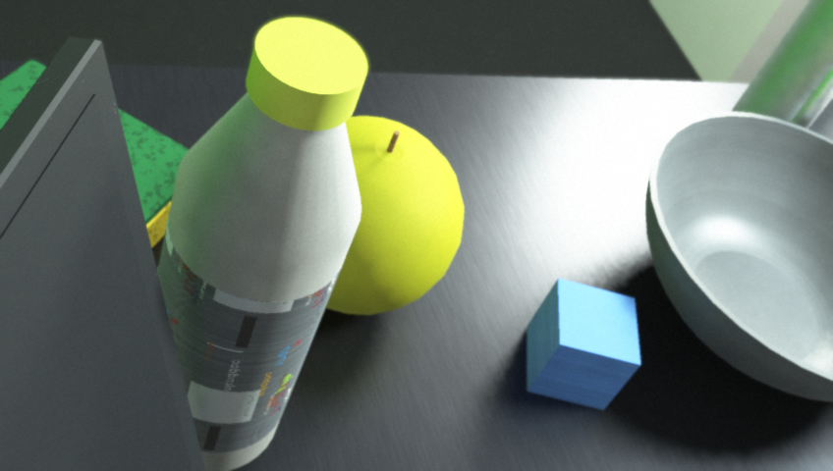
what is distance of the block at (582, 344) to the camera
about 425 millimetres
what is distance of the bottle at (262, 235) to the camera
about 286 millimetres
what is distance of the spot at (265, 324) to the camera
about 312 millimetres
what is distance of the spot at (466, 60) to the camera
about 2114 millimetres
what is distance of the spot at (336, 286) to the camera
about 403 millimetres
